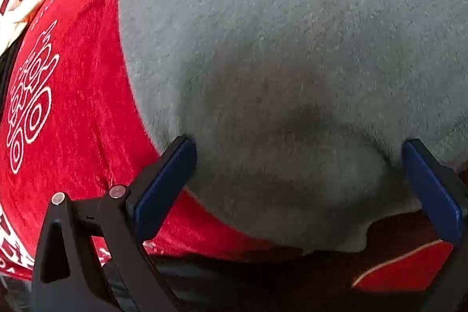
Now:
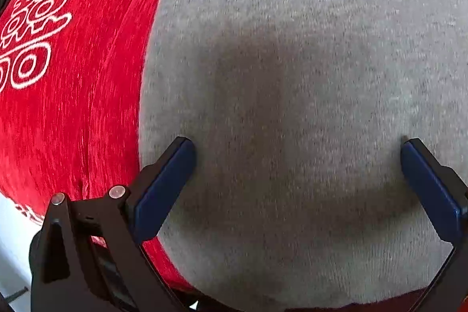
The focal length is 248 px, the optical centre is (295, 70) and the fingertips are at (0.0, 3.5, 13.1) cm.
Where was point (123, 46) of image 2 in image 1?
[106, 49]
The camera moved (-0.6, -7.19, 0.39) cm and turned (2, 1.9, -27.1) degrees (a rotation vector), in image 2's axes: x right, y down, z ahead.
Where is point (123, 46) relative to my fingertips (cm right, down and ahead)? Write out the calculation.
In image 1: (106, 49)
Lens distortion: too large to triangulate
Estimated depth ≈ 15.0 cm
Right of the camera ≈ -12.7 cm
Down from the camera ≈ -1.8 cm
From the fingertips = (right, down, depth) − fingertips = (-12.7, -1.8, 15.0) − (0.0, 3.5, 13.1) = (-12.7, -5.3, 1.9) cm
Would closing now pinch that exact spot? no
